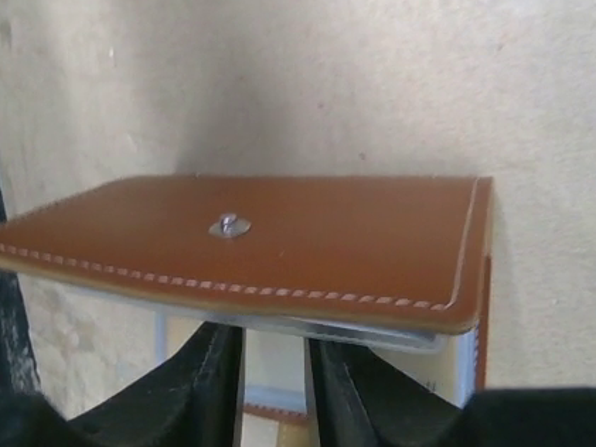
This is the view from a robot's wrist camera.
how far away is pixel x=511, y=355 from the camera in this shot
Roughly is fine.
~7 in
Give the depth of pixel x=450, y=65 relative to the camera. Roughly is fine.
~7 in
What's the distance to pixel x=293, y=304 from the camera position? Roughly is fine.
~4 in
Determine the distance from pixel x=296, y=222 to pixel x=450, y=65. Roughly is fine.
~3 in
Next, the distance between pixel x=40, y=62 and pixel x=293, y=304. Roughly is fine.
~7 in
Verify: pixel x=326, y=67 has smaller depth from the camera than pixel x=222, y=277. Return a boolean.
false
Is pixel x=296, y=222 more in the foreground than pixel x=40, y=62? Return a boolean.
true
